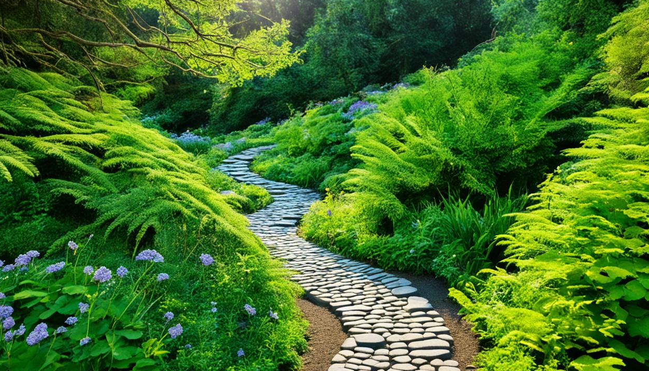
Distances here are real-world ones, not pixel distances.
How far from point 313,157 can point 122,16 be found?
5.53 meters

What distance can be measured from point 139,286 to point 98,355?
2.50 ft

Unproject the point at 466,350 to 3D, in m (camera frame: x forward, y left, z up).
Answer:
(3.13, -1.03, -1.20)

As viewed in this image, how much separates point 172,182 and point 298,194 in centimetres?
516

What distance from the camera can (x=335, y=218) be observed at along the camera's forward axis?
6.09 metres

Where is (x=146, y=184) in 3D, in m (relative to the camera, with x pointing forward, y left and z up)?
(3.64, 1.52, 0.00)

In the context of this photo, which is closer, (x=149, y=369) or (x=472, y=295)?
(x=149, y=369)

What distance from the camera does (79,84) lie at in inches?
208

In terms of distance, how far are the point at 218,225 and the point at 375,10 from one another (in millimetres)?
17079

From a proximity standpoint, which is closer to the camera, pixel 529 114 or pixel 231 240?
pixel 231 240

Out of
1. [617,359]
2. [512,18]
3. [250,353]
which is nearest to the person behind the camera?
[617,359]

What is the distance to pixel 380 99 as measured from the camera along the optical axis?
11.2 meters

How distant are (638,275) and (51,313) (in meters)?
3.49

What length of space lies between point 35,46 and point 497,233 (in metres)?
5.62

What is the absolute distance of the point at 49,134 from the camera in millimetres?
3969

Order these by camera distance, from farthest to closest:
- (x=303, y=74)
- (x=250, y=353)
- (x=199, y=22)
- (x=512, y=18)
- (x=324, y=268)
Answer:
(x=303, y=74), (x=512, y=18), (x=199, y=22), (x=324, y=268), (x=250, y=353)

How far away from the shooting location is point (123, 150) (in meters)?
3.84

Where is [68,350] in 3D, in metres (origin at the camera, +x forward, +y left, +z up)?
(2.28, 1.36, -0.88)

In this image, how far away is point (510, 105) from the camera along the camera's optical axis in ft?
18.9

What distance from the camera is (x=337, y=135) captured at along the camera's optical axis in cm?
1025

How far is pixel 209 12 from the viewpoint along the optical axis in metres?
6.01

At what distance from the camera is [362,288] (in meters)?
4.37

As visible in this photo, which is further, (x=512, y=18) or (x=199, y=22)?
(x=512, y=18)
